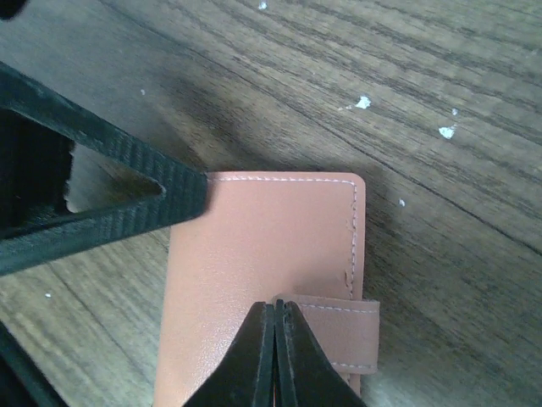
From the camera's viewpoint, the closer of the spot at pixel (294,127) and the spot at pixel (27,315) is the spot at pixel (294,127).
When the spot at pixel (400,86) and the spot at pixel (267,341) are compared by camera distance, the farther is the spot at pixel (400,86).
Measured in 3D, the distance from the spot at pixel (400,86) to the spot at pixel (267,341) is eleven centimetres.
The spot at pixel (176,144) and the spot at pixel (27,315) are thirteen centimetres apart.
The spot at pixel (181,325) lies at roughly twelve centimetres from the camera.
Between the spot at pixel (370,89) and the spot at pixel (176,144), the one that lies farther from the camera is the spot at pixel (176,144).
